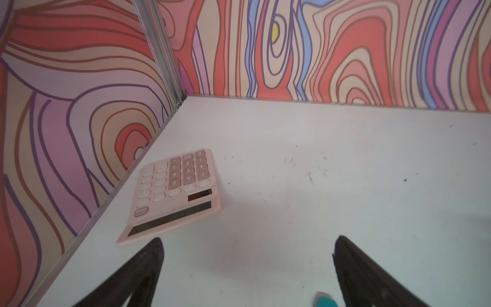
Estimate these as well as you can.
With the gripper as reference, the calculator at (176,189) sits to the left.
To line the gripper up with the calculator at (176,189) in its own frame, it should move 10.0 cm left and 7.0 cm down.
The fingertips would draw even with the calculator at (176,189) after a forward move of 14.0 cm.
